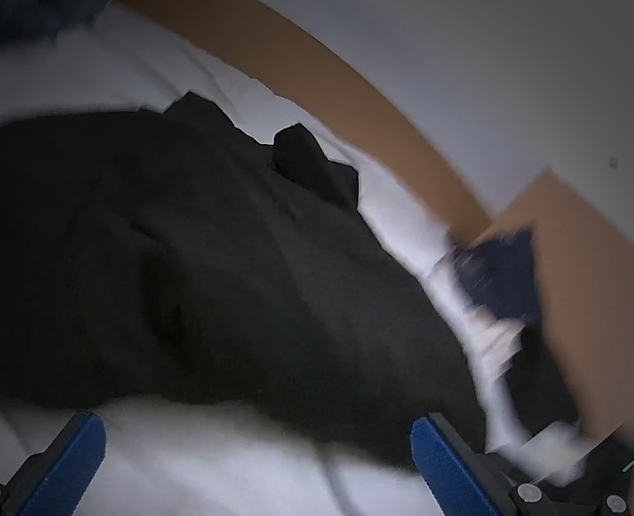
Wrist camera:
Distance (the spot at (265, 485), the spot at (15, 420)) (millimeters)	118
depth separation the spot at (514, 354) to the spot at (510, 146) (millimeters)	546
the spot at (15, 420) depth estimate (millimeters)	89
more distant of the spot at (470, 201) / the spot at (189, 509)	spot at (470, 201)
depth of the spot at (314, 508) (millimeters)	158
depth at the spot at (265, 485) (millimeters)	150
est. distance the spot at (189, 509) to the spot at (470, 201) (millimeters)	1373
